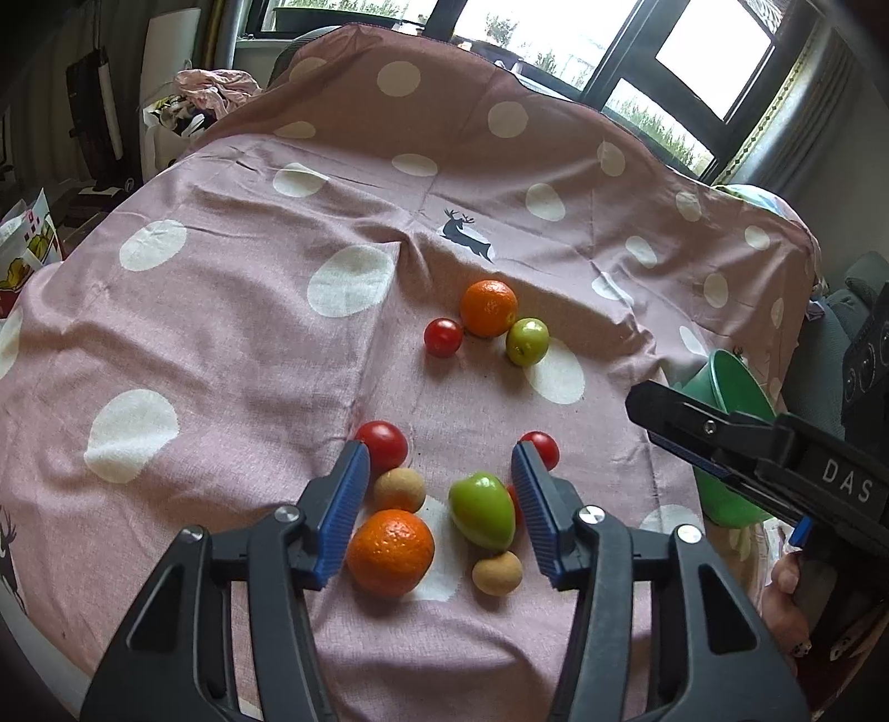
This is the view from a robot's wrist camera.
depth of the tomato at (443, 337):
0.233 meters.
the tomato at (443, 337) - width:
0.027 meters.
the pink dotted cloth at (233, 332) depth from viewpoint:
0.191 meters.
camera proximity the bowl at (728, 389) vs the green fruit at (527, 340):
The green fruit.
